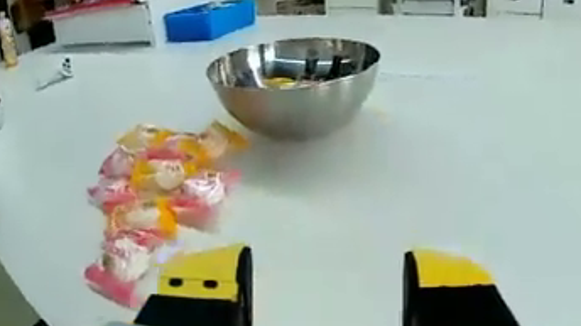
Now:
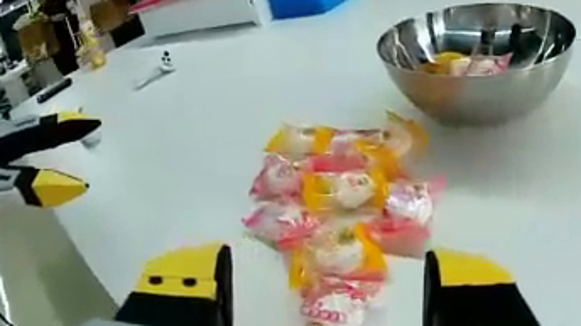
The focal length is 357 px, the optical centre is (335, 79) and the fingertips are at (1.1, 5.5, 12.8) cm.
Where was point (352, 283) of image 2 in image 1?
[140, 232]
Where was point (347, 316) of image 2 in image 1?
[131, 255]
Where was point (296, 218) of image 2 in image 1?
[119, 188]
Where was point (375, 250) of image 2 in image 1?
[170, 219]
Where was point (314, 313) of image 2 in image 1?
[108, 248]
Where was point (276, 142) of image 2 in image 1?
[126, 138]
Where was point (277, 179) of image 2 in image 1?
[118, 164]
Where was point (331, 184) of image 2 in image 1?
[153, 169]
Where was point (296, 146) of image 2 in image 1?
[139, 141]
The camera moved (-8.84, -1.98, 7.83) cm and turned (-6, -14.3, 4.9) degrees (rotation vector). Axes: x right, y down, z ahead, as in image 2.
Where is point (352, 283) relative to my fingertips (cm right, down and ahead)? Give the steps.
Match in image 1: (140, 232)
Lens distortion: too large to triangulate
Depth ≈ 18.7 cm
Right of the camera ≈ 1.0 cm
Down from the camera ≈ 12.2 cm
Offset = (right, down, depth) - fingertips = (1.0, 12.2, 18.7) - (1.1, 5.5, 12.8) = (-0.1, 6.7, 5.9) cm
Would closing now pinch that exact spot? no
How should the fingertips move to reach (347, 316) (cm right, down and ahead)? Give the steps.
Match in image 1: (131, 255)
Lens distortion: large, but it mostly cancels out here
Corrected for the turn = (131, 255) rotated by (6, 14.3, -4.9) degrees = (254, 208)
Disparity in y = 208 - 316 = -108 px
Pixels from centre = 208 - 79 = 129 px
Depth = (focal length * move down - pixels from centre * move ahead) / disparity = (357 * (-1.98) - 129 * 7.83) / (-108) = (-706.86 - 1010.07) / (-108) = -1716.93 / (-108) = 15.9 cm
Right of the camera ≈ 0.6 cm
Down from the camera ≈ 12.6 cm
Offset = (right, down, depth) - fingertips = (0.6, 12.6, 15.9) - (1.1, 5.5, 12.8) = (-0.5, 7.1, 3.1) cm
Would closing now pinch that exact spot? no
